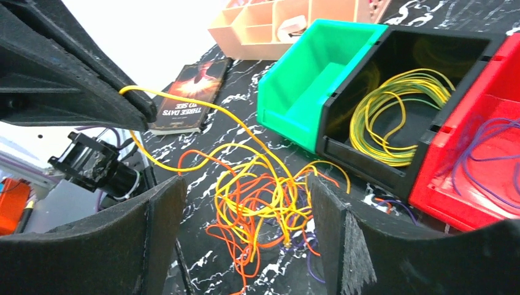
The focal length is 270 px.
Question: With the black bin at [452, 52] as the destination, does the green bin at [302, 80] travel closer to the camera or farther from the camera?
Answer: closer

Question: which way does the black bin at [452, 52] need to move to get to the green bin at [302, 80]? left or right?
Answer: left

